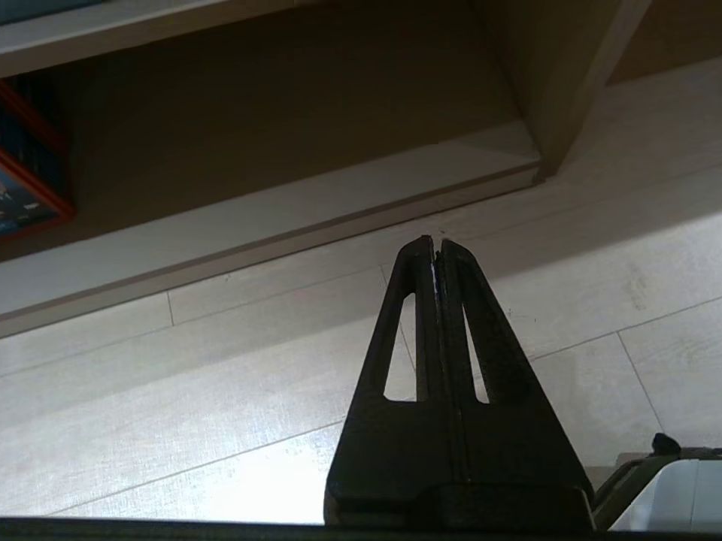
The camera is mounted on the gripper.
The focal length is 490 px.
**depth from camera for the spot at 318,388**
Roughly 655 millimetres

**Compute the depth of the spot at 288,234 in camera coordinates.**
Roughly 662 millimetres

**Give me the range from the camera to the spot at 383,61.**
Roughly 736 millimetres

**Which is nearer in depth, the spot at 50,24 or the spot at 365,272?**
The spot at 50,24

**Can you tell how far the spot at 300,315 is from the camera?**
Roughly 691 millimetres

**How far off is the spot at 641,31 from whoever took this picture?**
Roughly 818 millimetres

